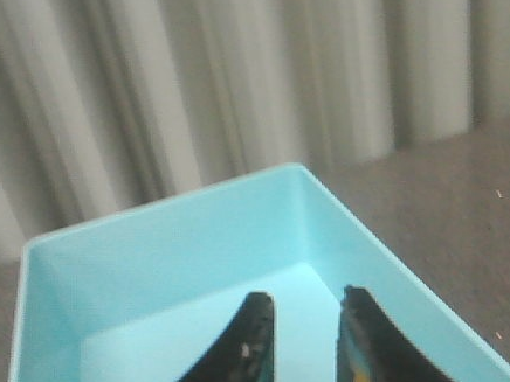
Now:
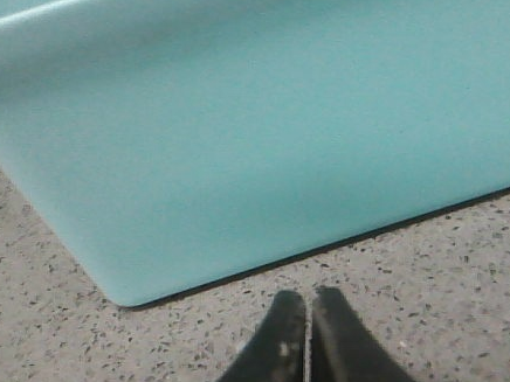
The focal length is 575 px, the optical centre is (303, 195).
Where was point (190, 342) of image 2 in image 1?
out of view
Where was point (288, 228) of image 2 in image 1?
out of view
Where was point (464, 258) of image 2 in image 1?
out of view
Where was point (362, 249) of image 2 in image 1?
out of view
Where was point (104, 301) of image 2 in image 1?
out of view
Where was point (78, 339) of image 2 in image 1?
out of view
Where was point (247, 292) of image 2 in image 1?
out of view
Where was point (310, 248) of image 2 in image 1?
out of view
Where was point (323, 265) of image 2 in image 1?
out of view
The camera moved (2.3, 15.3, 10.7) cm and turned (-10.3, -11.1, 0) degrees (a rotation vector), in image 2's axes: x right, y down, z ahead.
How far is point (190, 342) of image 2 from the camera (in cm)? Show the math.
Same point in image 1: out of view, so can't triangulate
Depth by eye ≈ 17.7 cm
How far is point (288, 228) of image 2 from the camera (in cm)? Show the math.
Same point in image 1: out of view, so can't triangulate
Depth by eye ≈ 18.4 cm
